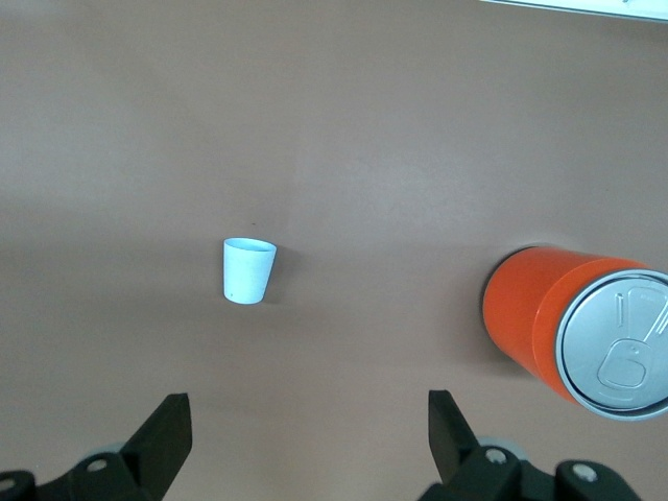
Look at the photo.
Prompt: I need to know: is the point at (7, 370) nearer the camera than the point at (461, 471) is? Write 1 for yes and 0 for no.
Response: 0

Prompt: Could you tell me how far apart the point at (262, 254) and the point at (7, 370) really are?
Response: It comes to 47.8 centimeters.

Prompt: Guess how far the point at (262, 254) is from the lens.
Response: I'd estimate 56.3 centimeters.

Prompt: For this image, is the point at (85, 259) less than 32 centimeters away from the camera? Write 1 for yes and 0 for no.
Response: 0

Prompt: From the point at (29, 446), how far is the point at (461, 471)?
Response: Around 81.9 centimeters.

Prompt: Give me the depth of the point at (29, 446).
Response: That's 66.1 centimeters.

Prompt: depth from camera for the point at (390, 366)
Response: I'd say 64.1 centimeters.

